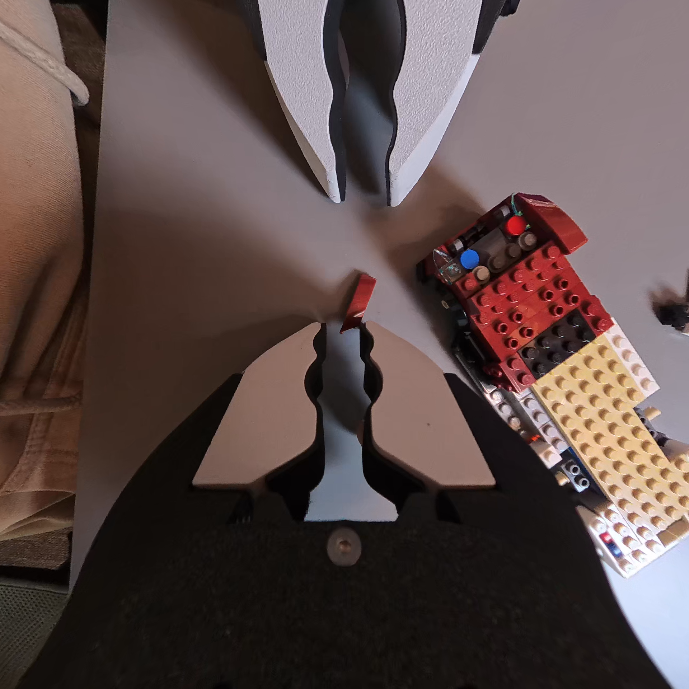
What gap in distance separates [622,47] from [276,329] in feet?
0.741

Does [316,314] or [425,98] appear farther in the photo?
[316,314]

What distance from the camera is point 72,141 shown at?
0.128 meters

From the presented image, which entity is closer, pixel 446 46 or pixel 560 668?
pixel 560 668

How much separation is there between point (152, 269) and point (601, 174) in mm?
233

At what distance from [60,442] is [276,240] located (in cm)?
15.4

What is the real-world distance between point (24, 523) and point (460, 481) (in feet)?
0.861

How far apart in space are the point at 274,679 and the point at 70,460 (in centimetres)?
18.3

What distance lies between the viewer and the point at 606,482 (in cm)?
13.2

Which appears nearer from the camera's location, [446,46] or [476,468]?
[476,468]

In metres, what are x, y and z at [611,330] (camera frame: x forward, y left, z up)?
(0.129, -0.119, 0.006)

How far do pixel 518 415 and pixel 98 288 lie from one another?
8.60 inches

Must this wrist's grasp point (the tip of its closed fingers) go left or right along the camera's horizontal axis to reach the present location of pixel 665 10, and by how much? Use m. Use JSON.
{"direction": "right", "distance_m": 0.163}

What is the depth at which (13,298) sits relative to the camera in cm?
11.2

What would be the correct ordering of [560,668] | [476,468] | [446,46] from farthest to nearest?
[446,46], [476,468], [560,668]

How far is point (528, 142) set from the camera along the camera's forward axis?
5.79 inches

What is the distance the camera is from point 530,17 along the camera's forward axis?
0.145 m

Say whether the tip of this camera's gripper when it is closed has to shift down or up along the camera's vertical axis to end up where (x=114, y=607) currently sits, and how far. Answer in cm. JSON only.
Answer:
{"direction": "down", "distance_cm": 5.0}

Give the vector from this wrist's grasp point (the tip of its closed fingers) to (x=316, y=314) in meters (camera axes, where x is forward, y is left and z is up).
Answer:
(0.003, 0.014, 0.007)

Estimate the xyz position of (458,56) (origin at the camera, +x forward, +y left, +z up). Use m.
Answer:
(0.091, -0.036, 0.090)

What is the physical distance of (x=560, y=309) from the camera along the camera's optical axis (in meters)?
0.124

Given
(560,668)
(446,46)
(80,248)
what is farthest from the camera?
(80,248)

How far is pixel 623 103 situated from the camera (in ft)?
0.485

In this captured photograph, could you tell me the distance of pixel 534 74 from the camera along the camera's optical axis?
0.479ft

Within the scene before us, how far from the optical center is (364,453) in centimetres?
7.9

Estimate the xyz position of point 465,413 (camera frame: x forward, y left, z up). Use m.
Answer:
(0.080, -0.034, -0.019)

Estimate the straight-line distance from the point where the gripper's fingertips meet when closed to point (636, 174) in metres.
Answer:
0.170
